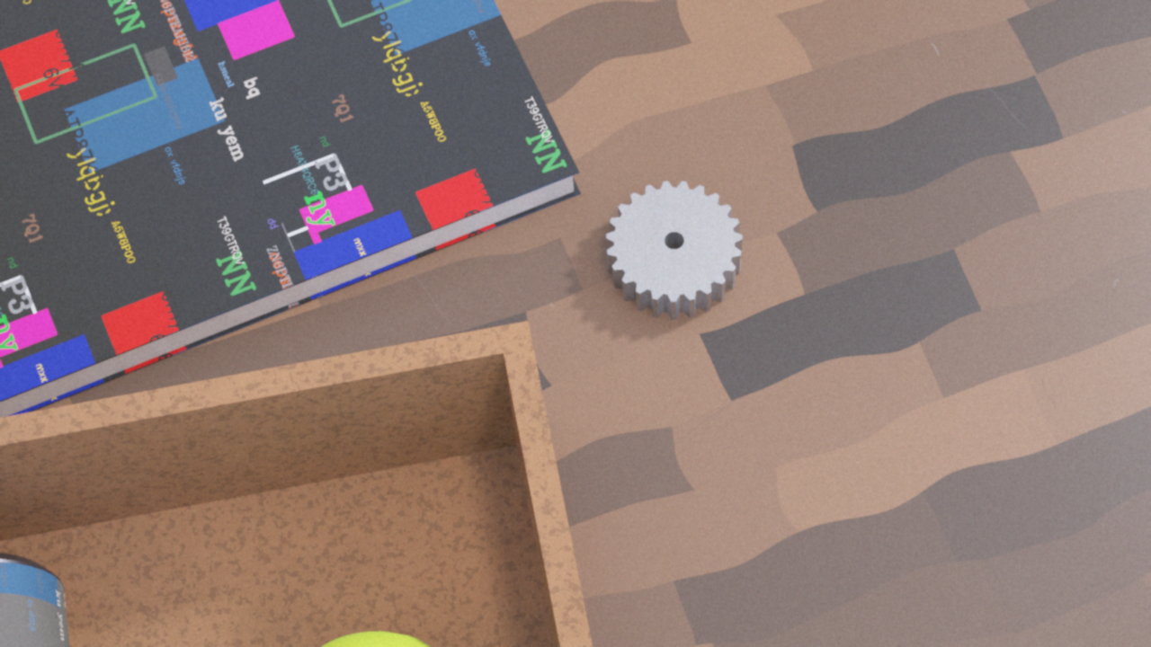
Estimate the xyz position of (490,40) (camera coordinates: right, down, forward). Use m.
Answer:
(-0.030, -0.099, 0.908)

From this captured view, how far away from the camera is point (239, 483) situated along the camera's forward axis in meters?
0.842

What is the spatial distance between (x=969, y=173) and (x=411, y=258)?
195 millimetres

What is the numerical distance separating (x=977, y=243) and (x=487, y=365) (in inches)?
7.50

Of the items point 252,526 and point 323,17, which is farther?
point 323,17

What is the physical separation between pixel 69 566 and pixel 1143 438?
353 mm

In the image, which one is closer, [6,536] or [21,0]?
[6,536]

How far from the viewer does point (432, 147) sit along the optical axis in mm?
890

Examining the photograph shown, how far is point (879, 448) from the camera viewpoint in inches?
33.60

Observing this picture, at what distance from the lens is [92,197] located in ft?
2.909

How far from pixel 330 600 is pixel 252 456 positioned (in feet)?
0.176

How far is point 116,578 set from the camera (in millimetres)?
840

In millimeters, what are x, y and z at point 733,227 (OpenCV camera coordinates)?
(53, -32, 875)

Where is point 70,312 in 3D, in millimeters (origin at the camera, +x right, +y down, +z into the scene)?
(-169, -4, 868)

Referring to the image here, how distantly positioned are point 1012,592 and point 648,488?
0.400 feet

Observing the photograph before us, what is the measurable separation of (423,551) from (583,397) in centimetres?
7.5

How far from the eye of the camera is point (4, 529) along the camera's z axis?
0.840 metres

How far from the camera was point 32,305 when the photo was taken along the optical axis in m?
0.870

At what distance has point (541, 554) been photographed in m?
0.774

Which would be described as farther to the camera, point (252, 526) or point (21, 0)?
point (21, 0)

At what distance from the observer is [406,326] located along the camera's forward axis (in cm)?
87.9
